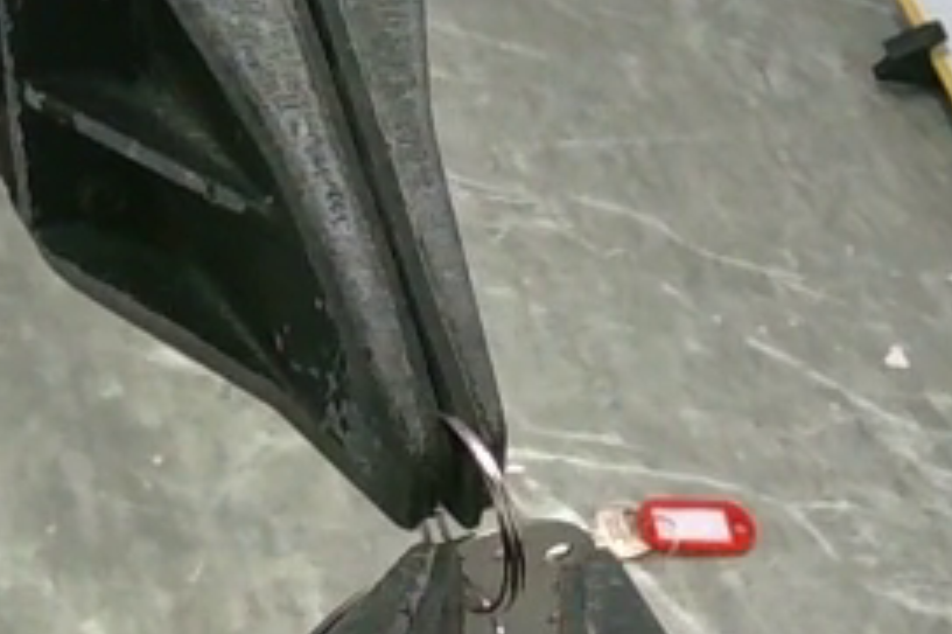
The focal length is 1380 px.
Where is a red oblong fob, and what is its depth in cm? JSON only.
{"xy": [673, 523], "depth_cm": 52.1}
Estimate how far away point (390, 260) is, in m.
0.15
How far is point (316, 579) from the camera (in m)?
0.48
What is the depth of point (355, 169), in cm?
15.2
